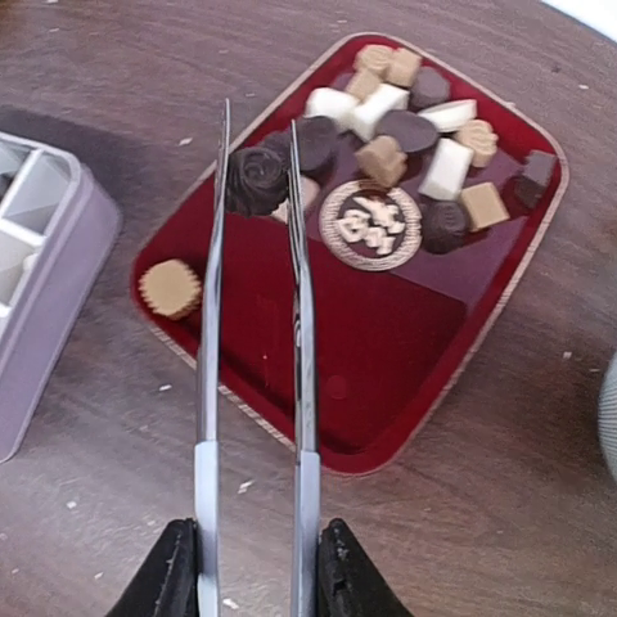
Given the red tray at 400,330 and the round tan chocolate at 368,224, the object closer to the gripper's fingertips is the red tray.
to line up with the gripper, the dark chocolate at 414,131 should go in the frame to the left.
